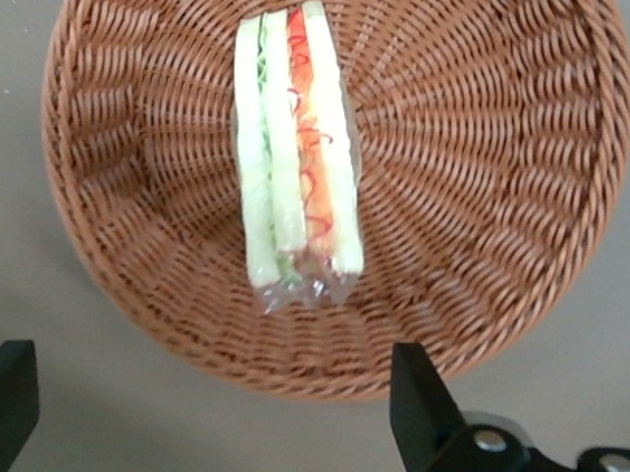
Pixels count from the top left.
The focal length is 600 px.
In the frame, the sandwich at (295, 159) relative to the basket at (492, 87) is on the left.
The answer for where the basket at (492, 87) is vertically in the image relative to the sandwich at (295, 159) is up.
